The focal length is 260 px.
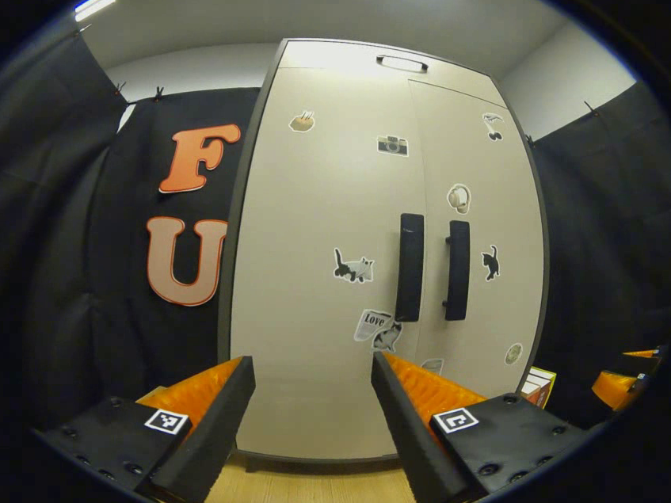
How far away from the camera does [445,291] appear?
1.027 feet

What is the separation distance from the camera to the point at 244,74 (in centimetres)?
75.7

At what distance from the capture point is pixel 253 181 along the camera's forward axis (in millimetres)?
307

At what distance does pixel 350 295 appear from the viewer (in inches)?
11.92

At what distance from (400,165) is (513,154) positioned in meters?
0.251

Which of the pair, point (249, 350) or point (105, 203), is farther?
point (105, 203)

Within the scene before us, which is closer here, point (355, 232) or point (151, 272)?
point (355, 232)

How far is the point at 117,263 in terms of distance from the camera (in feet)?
2.165

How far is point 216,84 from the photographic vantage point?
2.448 feet

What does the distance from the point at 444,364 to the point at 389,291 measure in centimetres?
15.6

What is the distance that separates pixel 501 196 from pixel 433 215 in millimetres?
144

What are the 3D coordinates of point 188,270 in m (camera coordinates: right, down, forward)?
(-0.484, 0.076, 0.740)

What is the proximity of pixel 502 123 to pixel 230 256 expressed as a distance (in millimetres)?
551

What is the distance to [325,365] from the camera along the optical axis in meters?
0.291

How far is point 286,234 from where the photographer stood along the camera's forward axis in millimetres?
305

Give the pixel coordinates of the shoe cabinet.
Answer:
(322, 270)

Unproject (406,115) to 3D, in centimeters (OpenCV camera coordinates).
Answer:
(11.7, -24.1, 33.7)
